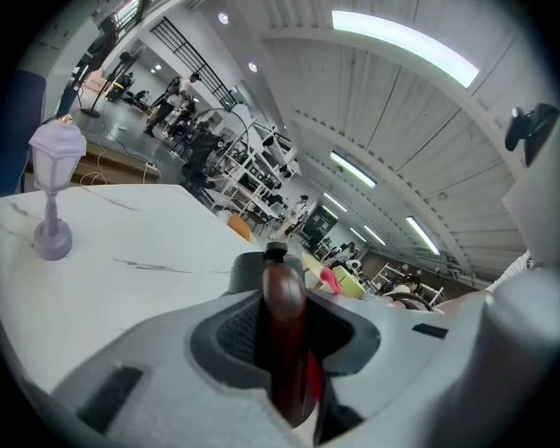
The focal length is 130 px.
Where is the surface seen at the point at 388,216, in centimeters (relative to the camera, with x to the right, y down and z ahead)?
(345.7, -24.1, 362.7)

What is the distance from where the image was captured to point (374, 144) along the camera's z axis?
192.5 centimetres

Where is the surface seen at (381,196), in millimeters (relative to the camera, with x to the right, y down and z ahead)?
(2771, -743, 3117)

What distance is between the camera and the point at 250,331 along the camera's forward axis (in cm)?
7.3

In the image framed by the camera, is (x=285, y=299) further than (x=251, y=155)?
No

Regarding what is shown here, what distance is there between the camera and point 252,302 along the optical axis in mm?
79

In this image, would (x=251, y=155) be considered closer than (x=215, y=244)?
No

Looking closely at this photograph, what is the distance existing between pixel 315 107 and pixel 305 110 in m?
0.35

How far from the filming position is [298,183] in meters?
4.98

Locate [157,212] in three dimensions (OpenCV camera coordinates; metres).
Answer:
(-0.370, -0.033, 0.325)

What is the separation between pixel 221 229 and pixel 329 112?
2.92 meters

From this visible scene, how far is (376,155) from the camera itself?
2.13 metres

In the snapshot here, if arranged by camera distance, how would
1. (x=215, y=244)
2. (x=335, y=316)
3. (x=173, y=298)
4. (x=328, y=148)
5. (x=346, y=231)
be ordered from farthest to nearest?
(x=346, y=231) > (x=328, y=148) > (x=215, y=244) > (x=173, y=298) > (x=335, y=316)

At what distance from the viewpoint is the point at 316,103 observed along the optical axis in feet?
6.70

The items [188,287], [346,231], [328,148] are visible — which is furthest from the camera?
[346,231]

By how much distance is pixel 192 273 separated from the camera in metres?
0.28

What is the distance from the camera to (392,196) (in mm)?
2716

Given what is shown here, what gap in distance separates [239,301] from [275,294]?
0.079 feet

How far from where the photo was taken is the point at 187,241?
345 mm

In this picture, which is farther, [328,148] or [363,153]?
[328,148]

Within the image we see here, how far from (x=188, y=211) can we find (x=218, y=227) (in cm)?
14.3

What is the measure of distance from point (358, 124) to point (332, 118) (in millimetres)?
585

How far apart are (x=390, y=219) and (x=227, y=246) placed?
4.91 metres
